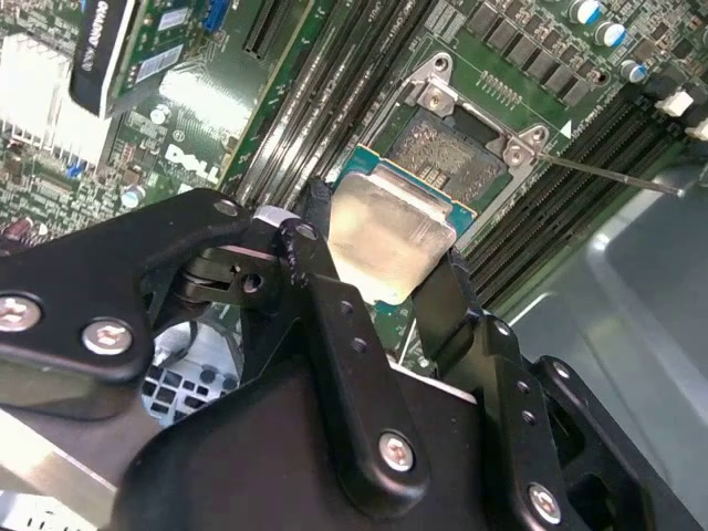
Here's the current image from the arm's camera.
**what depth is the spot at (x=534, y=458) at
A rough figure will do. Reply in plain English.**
It's roughly 3 inches from the lens.

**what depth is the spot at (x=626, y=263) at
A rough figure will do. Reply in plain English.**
It's roughly 8 inches from the lens.

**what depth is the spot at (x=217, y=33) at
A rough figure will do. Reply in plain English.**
It's roughly 7 inches from the lens.

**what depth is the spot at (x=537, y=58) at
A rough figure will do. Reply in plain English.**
It's roughly 7 inches from the lens.

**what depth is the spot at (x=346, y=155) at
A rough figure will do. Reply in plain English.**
It's roughly 8 inches from the lens.

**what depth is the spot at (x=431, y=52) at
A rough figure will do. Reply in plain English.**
It's roughly 7 inches from the lens.

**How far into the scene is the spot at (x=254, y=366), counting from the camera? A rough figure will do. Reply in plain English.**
4 inches or so.

